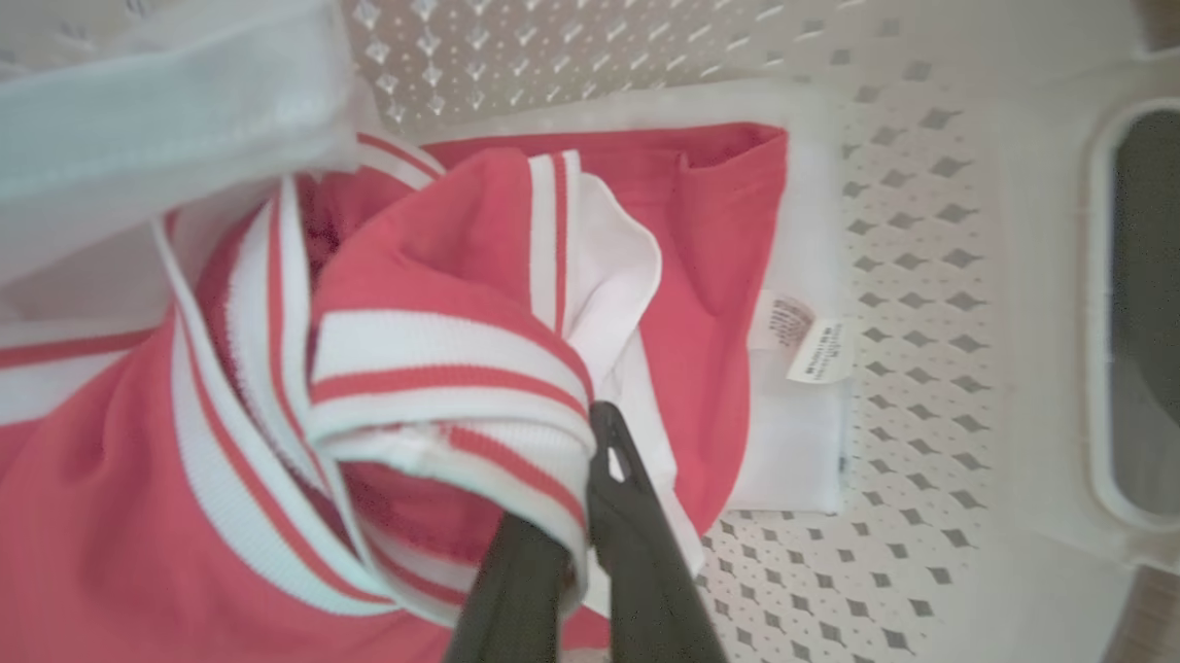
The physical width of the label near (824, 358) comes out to 0.020 m.
